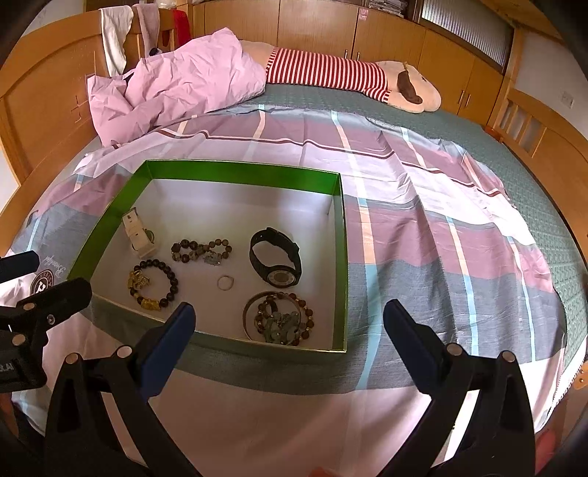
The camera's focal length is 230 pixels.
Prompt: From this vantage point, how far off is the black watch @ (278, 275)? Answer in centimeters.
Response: 22.9 centimeters

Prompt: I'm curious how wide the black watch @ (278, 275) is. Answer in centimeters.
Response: 5.3 centimeters

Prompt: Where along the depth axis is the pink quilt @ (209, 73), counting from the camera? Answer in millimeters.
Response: 484 millimeters

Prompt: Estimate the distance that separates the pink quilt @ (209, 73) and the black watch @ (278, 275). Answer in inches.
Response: 23.9 inches

